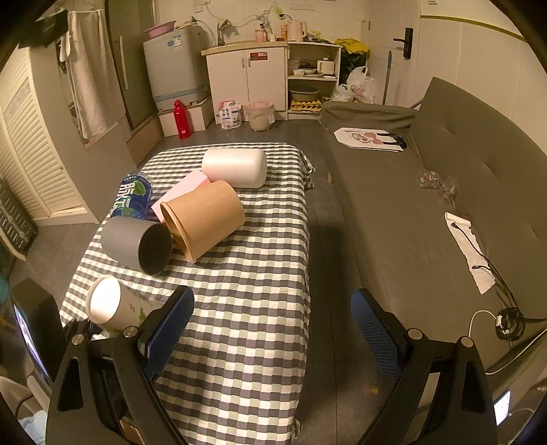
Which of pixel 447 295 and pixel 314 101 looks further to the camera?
pixel 314 101

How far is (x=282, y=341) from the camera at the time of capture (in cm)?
20.1

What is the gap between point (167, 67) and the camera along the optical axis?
126.3cm

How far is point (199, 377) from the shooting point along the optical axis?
17.5cm

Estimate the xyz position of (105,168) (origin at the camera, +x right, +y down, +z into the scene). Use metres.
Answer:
(-1.164, -0.421, 1.067)

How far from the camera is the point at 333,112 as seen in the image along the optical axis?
948mm

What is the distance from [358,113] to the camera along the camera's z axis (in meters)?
0.935

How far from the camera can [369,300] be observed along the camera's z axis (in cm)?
9.3

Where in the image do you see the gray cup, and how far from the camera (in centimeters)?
(137, 243), 21.3 centimeters

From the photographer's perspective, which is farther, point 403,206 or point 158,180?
point 403,206

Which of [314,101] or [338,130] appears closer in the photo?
[338,130]

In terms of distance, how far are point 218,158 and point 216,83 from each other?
5.847ft

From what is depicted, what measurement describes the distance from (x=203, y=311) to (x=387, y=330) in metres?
0.211

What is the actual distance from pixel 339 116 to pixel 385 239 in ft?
2.456

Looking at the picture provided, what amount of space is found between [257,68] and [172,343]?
79.33 inches

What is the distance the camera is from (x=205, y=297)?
240 millimetres

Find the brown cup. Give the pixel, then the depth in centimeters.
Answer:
(204, 219), 23.4 centimeters

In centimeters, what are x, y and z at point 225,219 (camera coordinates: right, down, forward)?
(-5.9, -1.3, 25.5)

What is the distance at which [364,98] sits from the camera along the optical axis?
150.7 centimetres
